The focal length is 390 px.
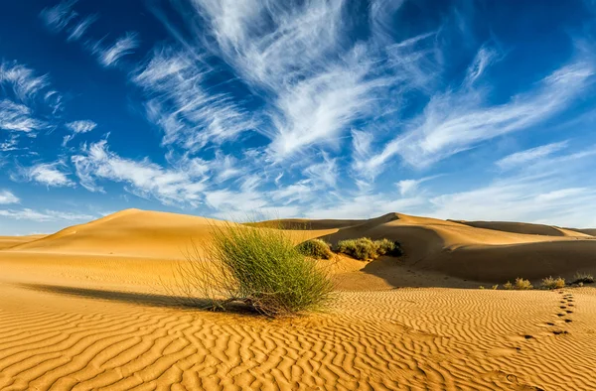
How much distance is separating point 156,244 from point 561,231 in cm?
5603

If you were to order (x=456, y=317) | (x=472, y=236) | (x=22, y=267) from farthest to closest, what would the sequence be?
(x=472, y=236), (x=22, y=267), (x=456, y=317)

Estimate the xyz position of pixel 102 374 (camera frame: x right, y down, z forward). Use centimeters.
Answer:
(-213, 195, 422)

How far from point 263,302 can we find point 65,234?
40723 mm

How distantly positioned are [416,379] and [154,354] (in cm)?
354

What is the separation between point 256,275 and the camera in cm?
812

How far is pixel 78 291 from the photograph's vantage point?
35.4 feet

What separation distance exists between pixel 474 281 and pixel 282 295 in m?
17.6

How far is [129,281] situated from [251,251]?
40.3 ft

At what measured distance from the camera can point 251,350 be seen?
578 centimetres

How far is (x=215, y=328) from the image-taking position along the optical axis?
6488 mm

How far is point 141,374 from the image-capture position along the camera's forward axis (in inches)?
173

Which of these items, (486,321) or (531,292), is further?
(531,292)

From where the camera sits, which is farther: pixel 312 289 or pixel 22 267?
pixel 22 267

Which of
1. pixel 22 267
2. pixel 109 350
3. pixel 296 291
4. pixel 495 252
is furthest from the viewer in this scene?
pixel 495 252

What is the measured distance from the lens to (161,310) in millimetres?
7707

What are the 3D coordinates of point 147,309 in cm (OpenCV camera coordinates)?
(-298, 225, 766)

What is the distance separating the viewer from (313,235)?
39938mm

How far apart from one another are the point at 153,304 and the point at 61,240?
34651mm

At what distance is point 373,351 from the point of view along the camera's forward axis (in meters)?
6.36

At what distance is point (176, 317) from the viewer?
6977 millimetres

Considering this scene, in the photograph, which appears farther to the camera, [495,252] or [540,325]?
[495,252]

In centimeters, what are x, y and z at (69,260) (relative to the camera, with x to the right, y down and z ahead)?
(-1323, 376, 2238)
